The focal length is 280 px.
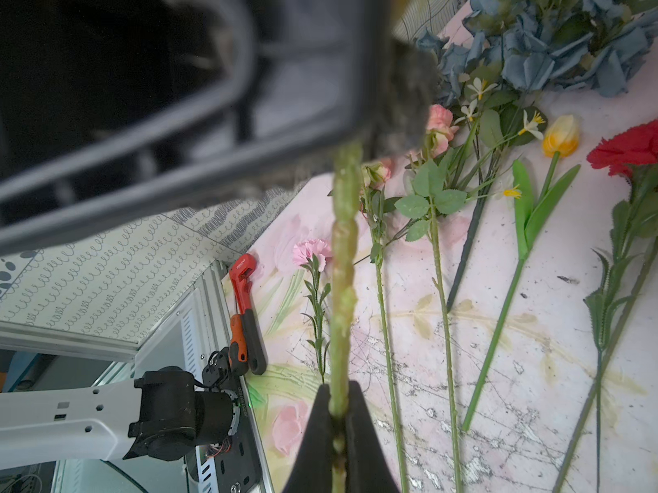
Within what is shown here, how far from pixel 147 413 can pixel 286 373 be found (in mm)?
170

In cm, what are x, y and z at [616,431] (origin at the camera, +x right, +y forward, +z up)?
(22.6, 21.4, -13.6)

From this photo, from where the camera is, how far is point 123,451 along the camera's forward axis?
0.30 metres

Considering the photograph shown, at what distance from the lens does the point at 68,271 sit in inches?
20.19

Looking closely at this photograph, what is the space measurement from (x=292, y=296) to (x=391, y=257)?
17.9cm

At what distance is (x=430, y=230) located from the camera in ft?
1.10

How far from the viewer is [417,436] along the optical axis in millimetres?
289

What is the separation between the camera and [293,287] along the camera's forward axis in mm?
470

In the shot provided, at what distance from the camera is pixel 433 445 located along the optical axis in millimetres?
279

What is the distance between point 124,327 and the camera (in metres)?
0.64

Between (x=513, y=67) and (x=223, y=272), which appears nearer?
(x=513, y=67)

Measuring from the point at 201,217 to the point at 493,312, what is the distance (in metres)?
0.52

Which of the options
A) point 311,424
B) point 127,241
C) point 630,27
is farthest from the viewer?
point 127,241

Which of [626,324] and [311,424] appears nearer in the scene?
[311,424]

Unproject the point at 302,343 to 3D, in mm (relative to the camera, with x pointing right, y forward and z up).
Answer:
(-38, 415, -135)

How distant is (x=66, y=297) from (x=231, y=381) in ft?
1.23

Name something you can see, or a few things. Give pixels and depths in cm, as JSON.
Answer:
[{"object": "red carnation", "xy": [647, 149], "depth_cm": 22.4}, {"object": "yellow tulip", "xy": [560, 137], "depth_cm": 28.5}]

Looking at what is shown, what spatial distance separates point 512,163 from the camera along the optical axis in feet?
1.07
